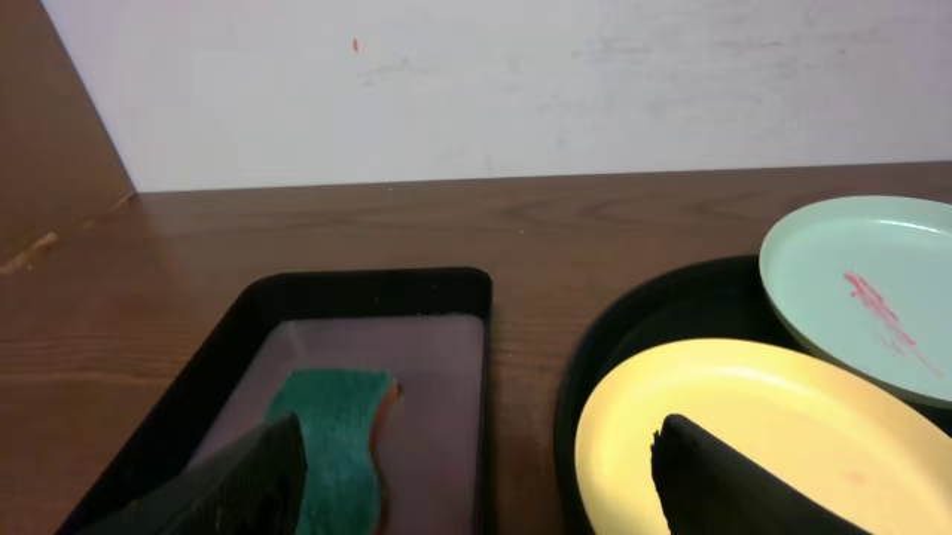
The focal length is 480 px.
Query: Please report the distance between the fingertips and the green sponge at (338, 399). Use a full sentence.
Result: Measured at the fingertips, my distance to the green sponge at (338, 399) is 20.3cm.
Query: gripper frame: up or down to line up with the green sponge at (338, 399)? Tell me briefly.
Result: Move the gripper down.
